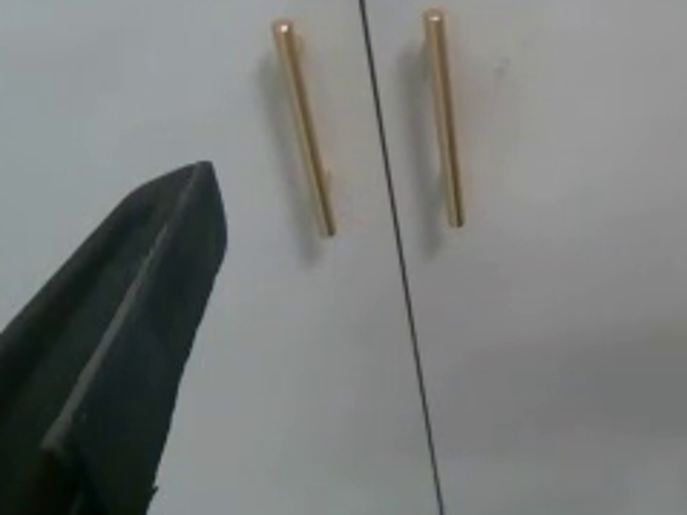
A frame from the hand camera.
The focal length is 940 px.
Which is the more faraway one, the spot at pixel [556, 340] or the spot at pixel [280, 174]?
Seen from the camera, of the spot at pixel [556, 340] and the spot at pixel [280, 174] the further one is the spot at pixel [556, 340].

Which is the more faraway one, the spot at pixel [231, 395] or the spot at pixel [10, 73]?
Seen from the camera, of the spot at pixel [231, 395] and the spot at pixel [10, 73] the further one is the spot at pixel [231, 395].

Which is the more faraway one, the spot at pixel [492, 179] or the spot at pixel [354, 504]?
Seen from the camera, of the spot at pixel [492, 179] and the spot at pixel [354, 504] the further one is the spot at pixel [354, 504].

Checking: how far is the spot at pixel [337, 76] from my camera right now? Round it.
The estimated depth of the spot at pixel [337, 76] from the camera is 0.54 meters.

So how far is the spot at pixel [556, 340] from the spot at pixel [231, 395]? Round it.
A straight line from the spot at pixel [556, 340] to the spot at pixel [231, 395] would be 0.24 meters long.

